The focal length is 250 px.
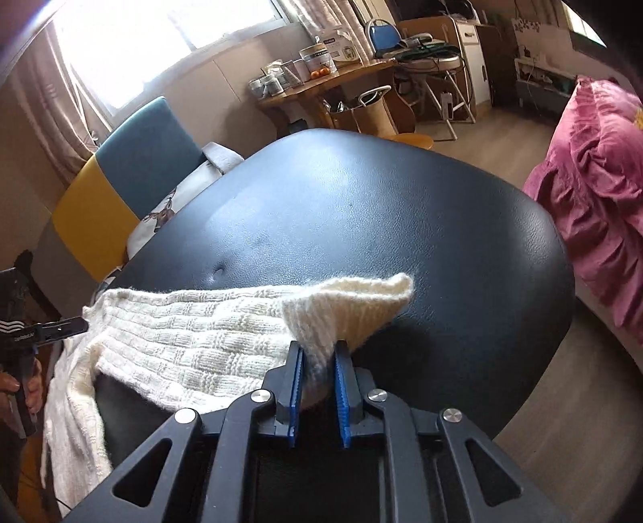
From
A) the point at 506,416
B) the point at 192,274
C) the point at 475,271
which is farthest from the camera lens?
the point at 192,274

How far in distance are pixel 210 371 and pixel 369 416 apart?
145 millimetres

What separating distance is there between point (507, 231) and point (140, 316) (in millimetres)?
403

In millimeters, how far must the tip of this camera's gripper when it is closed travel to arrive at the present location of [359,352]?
28

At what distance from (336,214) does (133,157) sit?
3.302 feet

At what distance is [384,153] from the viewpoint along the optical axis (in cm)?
26.0

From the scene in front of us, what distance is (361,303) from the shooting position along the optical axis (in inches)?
4.86

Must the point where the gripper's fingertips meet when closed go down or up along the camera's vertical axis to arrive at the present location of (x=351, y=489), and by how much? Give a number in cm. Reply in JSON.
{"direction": "down", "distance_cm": 7.3}

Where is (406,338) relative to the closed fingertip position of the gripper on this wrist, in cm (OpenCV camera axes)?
(5.1, -0.3, 0.5)

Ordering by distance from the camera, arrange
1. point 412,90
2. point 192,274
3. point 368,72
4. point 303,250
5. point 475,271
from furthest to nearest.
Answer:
point 412,90 > point 368,72 > point 192,274 > point 303,250 > point 475,271

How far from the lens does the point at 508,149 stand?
2.986ft

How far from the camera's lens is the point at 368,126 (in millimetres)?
866

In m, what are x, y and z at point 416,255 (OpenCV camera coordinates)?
(0.070, -0.018, 0.164)

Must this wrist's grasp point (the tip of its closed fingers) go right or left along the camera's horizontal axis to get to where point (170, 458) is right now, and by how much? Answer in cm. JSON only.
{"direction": "left", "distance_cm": 4.1}

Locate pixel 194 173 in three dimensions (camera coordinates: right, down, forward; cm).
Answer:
(-45.2, -39.9, 77.9)

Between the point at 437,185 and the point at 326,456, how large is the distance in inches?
8.95

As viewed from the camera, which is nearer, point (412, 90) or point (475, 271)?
point (475, 271)

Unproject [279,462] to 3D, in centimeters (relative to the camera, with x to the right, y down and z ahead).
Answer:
(-2.2, 10.9, 11.8)

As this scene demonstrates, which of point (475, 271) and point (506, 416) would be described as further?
point (475, 271)

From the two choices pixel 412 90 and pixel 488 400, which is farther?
pixel 412 90

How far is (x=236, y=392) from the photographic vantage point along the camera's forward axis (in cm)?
15.3

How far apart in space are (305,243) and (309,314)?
0.108 meters

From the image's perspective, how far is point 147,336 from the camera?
238 mm

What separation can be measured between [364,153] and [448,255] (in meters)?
0.193

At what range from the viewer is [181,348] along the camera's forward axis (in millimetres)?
201

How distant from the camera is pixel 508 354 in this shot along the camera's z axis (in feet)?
0.332

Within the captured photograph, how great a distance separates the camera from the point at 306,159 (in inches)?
12.95
